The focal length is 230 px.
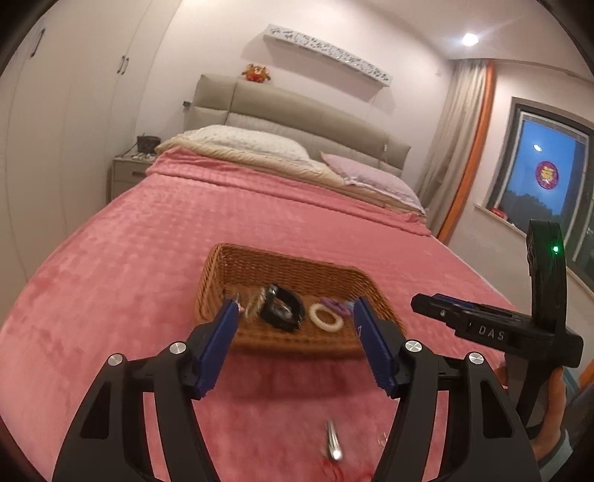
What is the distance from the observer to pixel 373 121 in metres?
1.829

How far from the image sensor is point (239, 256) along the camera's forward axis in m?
0.366

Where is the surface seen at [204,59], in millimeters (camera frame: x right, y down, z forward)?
(-742, -1479, 1252)

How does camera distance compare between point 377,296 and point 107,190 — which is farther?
point 107,190

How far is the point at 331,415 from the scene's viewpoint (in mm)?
210

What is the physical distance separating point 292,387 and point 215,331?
20.2 centimetres

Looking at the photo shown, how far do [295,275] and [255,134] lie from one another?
1.033m

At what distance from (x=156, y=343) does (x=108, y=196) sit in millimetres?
1690

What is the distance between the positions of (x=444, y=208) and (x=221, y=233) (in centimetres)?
212.9

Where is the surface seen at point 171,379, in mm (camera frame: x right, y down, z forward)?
(-40, 43, 55)

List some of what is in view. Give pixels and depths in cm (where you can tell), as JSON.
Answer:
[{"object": "black bracelet", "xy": [282, 310]}, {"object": "wicker basket", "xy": [336, 280], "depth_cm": 41.5}, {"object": "window", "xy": [546, 185]}, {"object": "nightstand", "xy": [128, 171], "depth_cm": 121.2}, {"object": "silver hair clip", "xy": [332, 443]}, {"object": "cream coil ring", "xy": [327, 322]}]

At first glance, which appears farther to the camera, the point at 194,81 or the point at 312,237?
the point at 194,81

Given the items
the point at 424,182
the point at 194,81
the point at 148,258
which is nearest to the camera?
the point at 148,258

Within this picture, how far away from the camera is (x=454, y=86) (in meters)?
1.632

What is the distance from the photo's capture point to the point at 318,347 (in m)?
0.232

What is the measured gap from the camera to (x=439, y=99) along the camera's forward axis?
5.899 ft

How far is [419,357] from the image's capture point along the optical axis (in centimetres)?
6.0

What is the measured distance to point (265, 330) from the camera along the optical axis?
11.29 inches
